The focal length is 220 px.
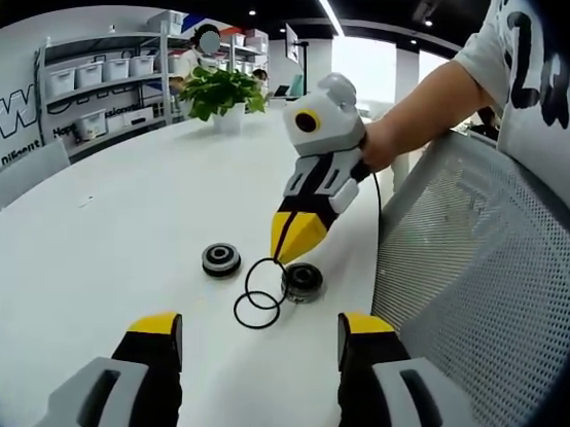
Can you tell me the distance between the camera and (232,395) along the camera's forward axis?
12.1 centimetres

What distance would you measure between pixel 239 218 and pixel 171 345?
25.7cm

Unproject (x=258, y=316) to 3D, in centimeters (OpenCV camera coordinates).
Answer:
(-2.4, 9.7, 18.8)

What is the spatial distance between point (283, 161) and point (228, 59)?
3.504 metres

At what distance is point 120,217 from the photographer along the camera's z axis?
30.8 cm

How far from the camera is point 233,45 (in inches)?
106.10

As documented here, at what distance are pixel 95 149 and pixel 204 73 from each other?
77.88 inches

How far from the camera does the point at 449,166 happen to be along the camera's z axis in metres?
0.236

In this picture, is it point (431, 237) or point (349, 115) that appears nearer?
point (349, 115)

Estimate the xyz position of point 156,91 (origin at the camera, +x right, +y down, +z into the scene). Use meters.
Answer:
(-1.666, -1.645, 2.190)

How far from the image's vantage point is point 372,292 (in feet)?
0.713

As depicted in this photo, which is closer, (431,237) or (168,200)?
(431,237)

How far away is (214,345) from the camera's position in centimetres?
15.8

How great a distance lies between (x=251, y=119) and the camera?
1131mm

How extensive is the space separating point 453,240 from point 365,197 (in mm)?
222

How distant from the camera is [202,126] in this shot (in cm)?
102.0

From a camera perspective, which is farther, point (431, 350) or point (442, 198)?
point (442, 198)

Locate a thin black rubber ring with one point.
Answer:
(248,276)
